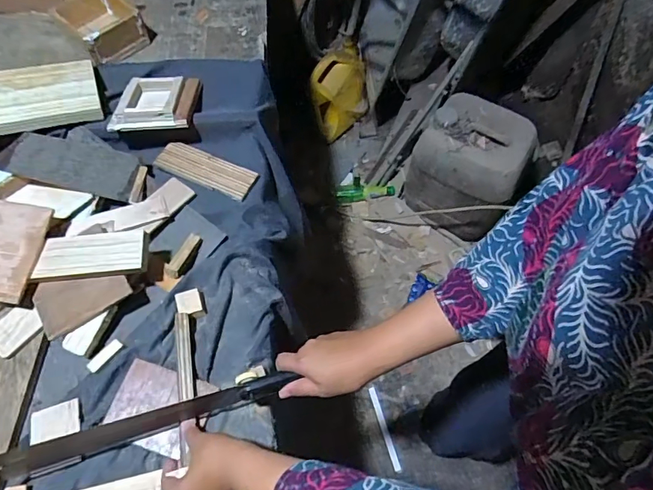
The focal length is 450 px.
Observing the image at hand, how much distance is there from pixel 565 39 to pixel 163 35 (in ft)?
4.333

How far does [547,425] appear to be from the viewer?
0.917 feet

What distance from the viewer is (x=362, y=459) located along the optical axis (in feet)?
3.970

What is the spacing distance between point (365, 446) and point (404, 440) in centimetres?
11.5

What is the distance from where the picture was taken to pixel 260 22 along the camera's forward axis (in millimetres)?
891

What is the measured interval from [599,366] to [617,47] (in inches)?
51.72

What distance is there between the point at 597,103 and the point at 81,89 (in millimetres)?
1326

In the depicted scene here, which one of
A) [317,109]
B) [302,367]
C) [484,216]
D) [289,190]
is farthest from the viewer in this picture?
[317,109]

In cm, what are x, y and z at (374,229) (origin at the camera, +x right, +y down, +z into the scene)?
(15.8, -5.0, 146.8)

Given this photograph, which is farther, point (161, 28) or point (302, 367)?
point (161, 28)

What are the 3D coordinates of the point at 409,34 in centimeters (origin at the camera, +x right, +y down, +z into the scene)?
(24.1, -61.5, 130.8)

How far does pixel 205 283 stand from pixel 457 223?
98.7 centimetres

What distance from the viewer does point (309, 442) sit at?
1.238 meters

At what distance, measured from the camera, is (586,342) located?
27.8 cm

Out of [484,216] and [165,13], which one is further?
[484,216]

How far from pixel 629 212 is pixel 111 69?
2.539 feet

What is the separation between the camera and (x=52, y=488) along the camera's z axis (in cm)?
49.5

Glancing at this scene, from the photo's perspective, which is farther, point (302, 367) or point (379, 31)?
point (379, 31)

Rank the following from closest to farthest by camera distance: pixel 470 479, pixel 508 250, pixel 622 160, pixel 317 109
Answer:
pixel 622 160 → pixel 508 250 → pixel 470 479 → pixel 317 109

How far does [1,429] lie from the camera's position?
1.685 ft

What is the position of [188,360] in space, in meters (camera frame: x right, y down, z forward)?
(-0.169, 0.141, 0.549)

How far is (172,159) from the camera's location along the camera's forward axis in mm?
683

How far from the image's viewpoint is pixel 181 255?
0.604 metres
